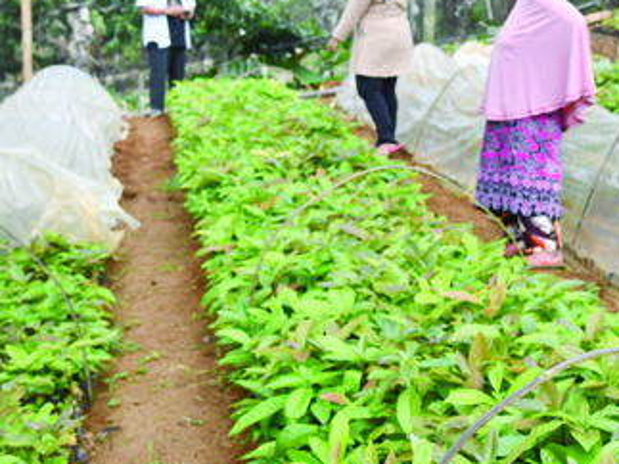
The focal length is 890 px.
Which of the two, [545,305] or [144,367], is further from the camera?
[144,367]

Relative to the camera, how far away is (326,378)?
280 cm

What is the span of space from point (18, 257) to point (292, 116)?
3.11 m

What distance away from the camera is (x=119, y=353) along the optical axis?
4.29 meters

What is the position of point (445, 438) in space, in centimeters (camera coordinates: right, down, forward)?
(35, 52, 227)

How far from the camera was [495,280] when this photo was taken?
3170mm

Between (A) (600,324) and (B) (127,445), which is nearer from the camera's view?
(A) (600,324)

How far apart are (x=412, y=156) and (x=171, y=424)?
12.5 ft

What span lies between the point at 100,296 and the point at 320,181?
53.4 inches

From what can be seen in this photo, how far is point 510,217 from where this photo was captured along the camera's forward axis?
505cm

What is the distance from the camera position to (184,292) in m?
5.14

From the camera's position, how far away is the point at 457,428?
7.43 feet

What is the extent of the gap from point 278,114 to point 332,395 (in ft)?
16.4

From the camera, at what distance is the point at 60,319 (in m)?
4.08

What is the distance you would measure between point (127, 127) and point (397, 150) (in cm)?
363

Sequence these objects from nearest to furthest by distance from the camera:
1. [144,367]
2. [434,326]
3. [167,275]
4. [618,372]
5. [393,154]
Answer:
[618,372] → [434,326] → [144,367] → [167,275] → [393,154]

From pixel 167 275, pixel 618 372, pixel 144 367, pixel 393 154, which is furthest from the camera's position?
pixel 393 154

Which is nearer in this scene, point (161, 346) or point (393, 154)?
point (161, 346)

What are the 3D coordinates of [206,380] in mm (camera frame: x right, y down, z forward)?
(-448, 650, 4065)

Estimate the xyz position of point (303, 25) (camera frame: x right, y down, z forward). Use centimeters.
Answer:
(-7, -293, 1258)

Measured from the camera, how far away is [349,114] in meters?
8.77

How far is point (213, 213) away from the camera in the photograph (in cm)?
513

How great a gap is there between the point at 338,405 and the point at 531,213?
238 centimetres
